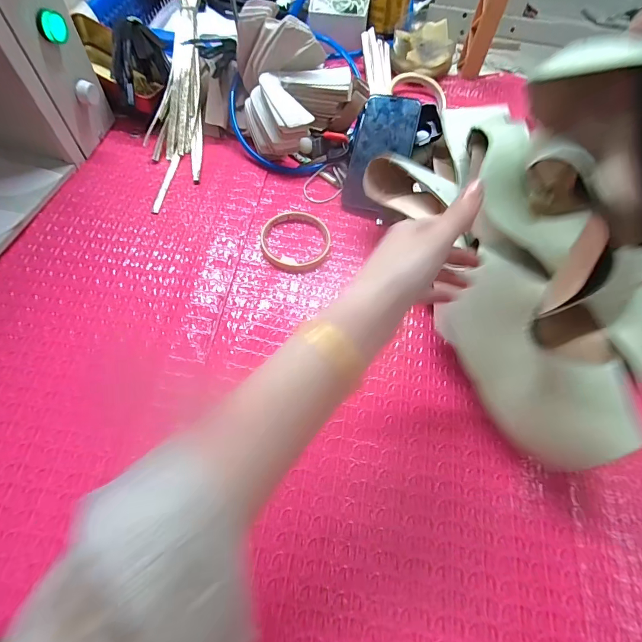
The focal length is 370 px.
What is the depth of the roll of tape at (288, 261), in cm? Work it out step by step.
Edge pixels: (260, 242), (331, 242)
Physical size ≈ 8.7 cm
Apparent size = 331 - 260 = 71 px
Distance from the camera = focal length * physical size / apparent size = 370 * 8.7 / 71 = 45.3 cm
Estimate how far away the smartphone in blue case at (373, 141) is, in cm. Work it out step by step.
Edge pixels: (394, 96), (364, 217)
Physical size ≈ 16.4 cm
Apparent size = sqrt((394 - 364)^2 + (217 - 96)^2) = 125 px
Distance from the camera = focal length * physical size / apparent size = 370 * 16.4 / 125 = 48.5 cm
